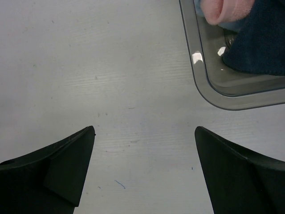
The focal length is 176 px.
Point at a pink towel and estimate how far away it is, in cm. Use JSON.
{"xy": [225, 9], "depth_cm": 18.5}
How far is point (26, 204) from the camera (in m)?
0.069
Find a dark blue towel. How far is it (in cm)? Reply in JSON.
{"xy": [262, 44], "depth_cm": 21.3}
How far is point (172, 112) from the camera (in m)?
0.283
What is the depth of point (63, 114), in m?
0.328
